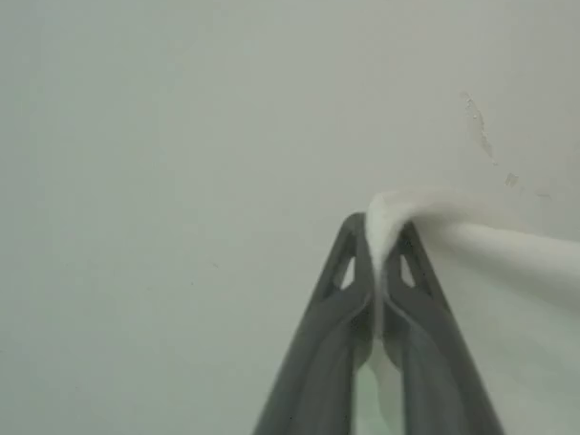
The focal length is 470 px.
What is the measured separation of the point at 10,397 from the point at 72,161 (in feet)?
0.89

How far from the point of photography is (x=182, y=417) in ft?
1.86

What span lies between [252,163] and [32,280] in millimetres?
263

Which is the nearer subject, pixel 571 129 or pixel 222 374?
pixel 571 129

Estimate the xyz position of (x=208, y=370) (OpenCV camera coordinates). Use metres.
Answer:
(-0.087, 0.169, 0.557)

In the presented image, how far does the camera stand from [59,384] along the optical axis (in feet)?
1.89

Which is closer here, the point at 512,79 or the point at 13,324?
the point at 512,79

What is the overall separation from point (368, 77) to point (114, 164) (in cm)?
28.1

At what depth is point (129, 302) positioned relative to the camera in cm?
55.5

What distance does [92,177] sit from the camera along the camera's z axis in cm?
53.9

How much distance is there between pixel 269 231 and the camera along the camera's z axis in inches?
20.52

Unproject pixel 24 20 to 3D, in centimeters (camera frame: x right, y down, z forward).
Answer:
(-26.9, -20.3, 52.7)

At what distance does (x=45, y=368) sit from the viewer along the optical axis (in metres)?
0.58

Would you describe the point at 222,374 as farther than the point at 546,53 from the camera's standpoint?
Yes

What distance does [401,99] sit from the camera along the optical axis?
485mm

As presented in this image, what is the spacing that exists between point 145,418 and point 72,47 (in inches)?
15.96

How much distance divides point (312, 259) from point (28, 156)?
1.028 ft

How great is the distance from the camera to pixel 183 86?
0.51 meters

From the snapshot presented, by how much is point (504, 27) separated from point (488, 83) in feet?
0.21

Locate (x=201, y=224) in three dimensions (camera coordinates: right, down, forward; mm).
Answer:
(-91, 7, 530)

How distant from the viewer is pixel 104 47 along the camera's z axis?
0.52 metres
